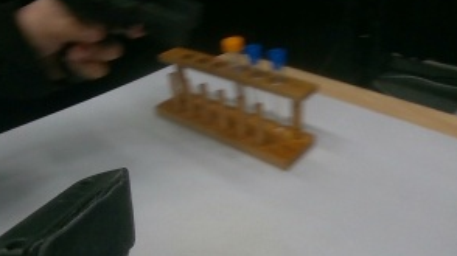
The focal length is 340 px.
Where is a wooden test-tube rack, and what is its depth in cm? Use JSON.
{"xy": [275, 141], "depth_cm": 42.4}
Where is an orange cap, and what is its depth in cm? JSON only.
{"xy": [232, 42], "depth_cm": 40.0}
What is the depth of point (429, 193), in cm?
36.2
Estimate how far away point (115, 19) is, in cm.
27.7
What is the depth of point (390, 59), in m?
2.112
